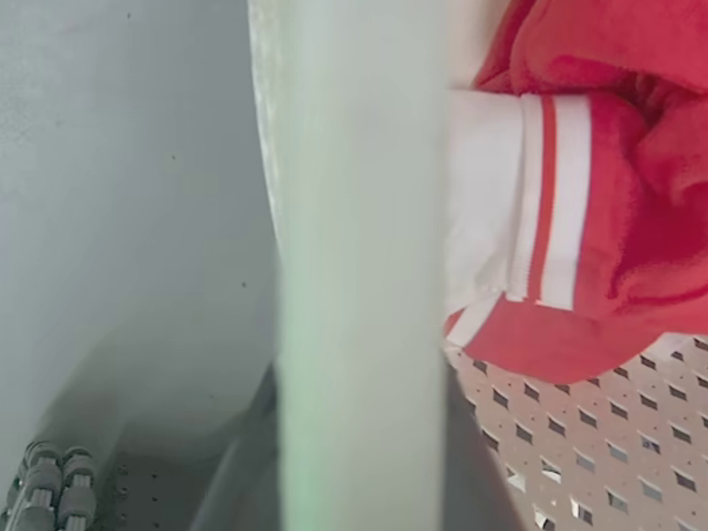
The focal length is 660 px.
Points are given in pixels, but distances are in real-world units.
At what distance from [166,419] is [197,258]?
0.431ft

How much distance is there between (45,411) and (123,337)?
7.7cm

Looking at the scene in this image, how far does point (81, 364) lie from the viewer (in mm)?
463

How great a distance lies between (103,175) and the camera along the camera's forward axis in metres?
0.42

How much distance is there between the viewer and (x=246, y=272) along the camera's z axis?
46.8cm

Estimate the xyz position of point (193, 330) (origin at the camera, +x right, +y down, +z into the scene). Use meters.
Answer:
(-0.116, 0.047, 0.478)

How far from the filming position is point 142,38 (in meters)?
0.39

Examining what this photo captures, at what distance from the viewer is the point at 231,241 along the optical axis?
0.46 m

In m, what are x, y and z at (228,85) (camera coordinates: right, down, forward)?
(-0.078, -0.111, 0.412)

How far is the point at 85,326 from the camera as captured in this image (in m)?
0.46

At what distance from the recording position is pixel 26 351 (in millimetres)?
448

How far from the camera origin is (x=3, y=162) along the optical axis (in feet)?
1.30

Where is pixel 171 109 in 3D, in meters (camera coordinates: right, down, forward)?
(-0.113, -0.096, 0.411)

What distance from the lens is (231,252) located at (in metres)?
0.46

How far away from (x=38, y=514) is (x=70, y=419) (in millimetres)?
133
